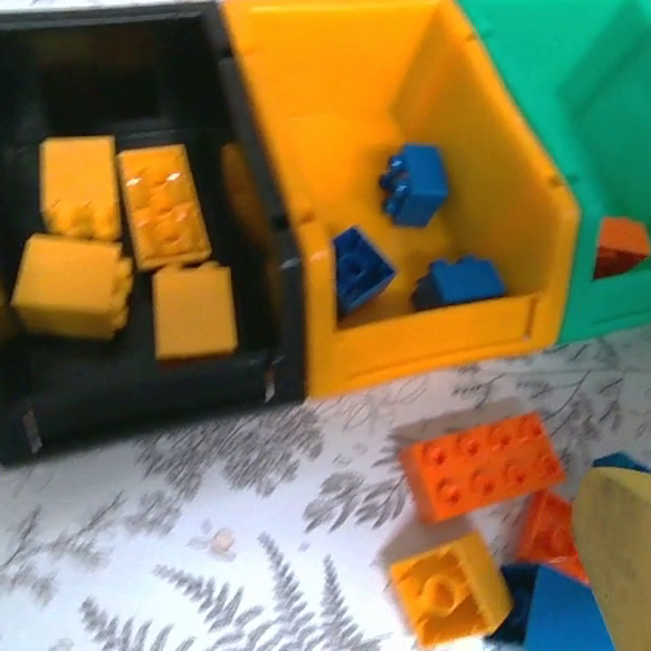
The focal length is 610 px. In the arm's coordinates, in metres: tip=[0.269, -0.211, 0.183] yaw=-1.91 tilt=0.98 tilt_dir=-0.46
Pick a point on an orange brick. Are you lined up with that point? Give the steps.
Orange brick: pixel (475, 468)
Going straight down, the gripper lands at: (199, 575)
Offset right in the image ≈ 0.113 m
Offset up in the image ≈ 0.039 m
Image right, in the arm's axes = (cos(yaw), sin(yaw)) = (cos(-1.91), sin(-1.91)) = (-0.333, -0.943)
Image up, in the arm's axes = (-sin(yaw), cos(yaw)) = (0.943, -0.333)
Move = offset right * image right + offset up * image up = 0.113 * (-0.333, -0.943) + 0.039 * (0.943, -0.333) = (-0.001, -0.120) m
Goal = tip + move = (0.269, -0.211) + (-0.001, -0.120) = (0.268, -0.331) m
Distance to move = sqrt((-0.001)^2 + (-0.120)^2) = 0.120 m
Lined up (within 0.02 m)? 0.120 >= 0.02, so no
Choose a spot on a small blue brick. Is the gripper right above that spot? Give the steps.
Small blue brick: pixel (416, 182)
Going straight down, the gripper lands at: (199, 575)
Offset right in the image ≈ 0.098 m
Offset up in the image ≈ 0.175 m
Image right, in the arm's axes = (cos(yaw), sin(yaw)) = (cos(-1.91), sin(-1.91)) = (-0.333, -0.943)
Image up, in the arm's axes = (-sin(yaw), cos(yaw)) = (0.943, -0.333)
Move = offset right * image right + offset up * image up = 0.098 * (-0.333, -0.943) + 0.175 * (0.943, -0.333) = (0.132, -0.151) m
Goal = tip + move = (0.269, -0.211) + (0.132, -0.151) = (0.401, -0.362) m
Distance to move = sqrt(0.132^2 + (-0.151)^2) = 0.201 m
Lined up (within 0.02 m)? 0.201 >= 0.02, so no
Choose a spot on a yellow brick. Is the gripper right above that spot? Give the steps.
Yellow brick: pixel (75, 282)
Going straight down, the gripper lands at: (199, 575)
Offset right in the image ≈ -0.058 m
Offset up in the image ≈ 0.107 m
Image right, in the arm's axes = (cos(yaw), sin(yaw)) = (cos(-1.91), sin(-1.91)) = (-0.333, -0.943)
Image up, in the arm's axes = (-sin(yaw), cos(yaw)) = (0.943, -0.333)
Move = offset right * image right + offset up * image up = -0.058 * (-0.333, -0.943) + 0.107 * (0.943, -0.333) = (0.120, 0.019) m
Goal = tip + move = (0.269, -0.211) + (0.120, 0.019) = (0.389, -0.192) m
Distance to move = sqrt(0.120^2 + 0.019^2) = 0.121 m
Lined up (within 0.02 m)? 0.121 >= 0.02, so no
